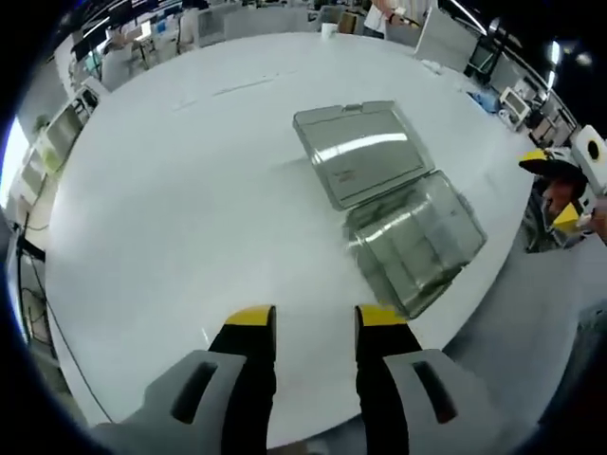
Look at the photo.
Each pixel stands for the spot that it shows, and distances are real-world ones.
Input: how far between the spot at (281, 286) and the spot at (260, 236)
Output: around 5.9 cm
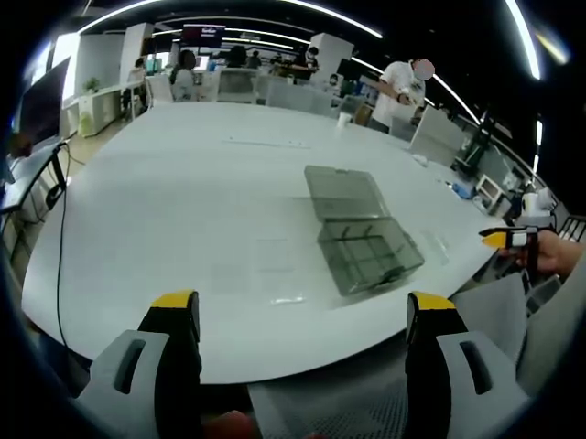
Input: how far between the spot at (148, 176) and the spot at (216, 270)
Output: around 29.8 cm
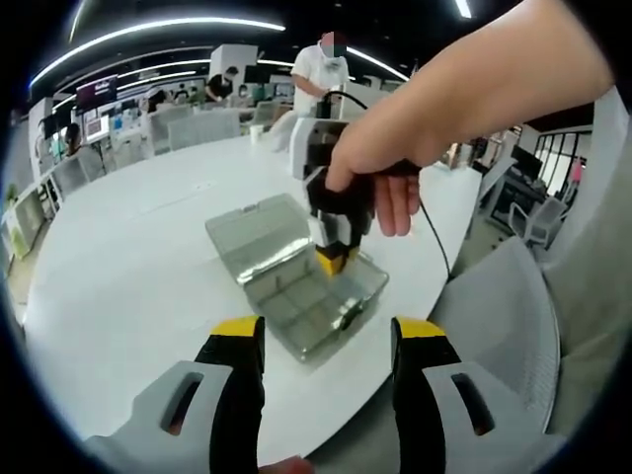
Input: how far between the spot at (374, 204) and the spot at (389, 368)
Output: around 20.1 cm
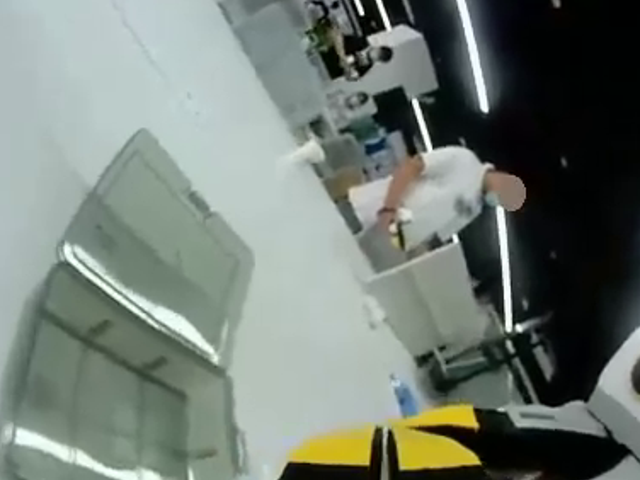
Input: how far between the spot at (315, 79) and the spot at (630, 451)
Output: around 126.8 cm
